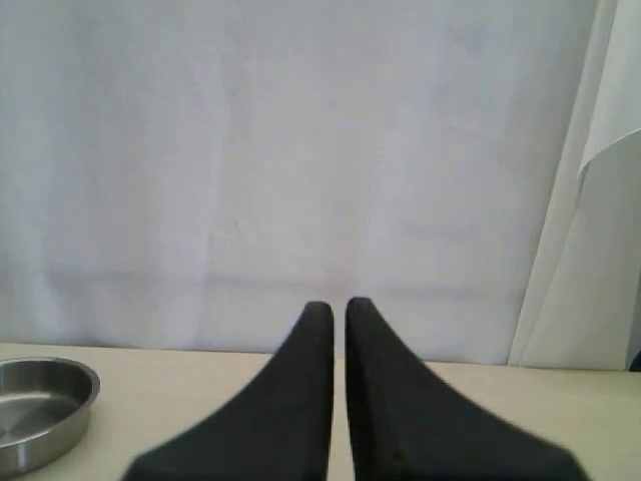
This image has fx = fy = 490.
For this image, determine the depth of pixel (352, 135). I need it in metres. No need to be exact. Format: JSON -> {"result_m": 0.68}
Locate a bowl and estimate the distance from the camera (metres). Format: JSON -> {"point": [41, 412], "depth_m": 0.56}
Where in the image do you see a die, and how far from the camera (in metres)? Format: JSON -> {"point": null, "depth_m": null}
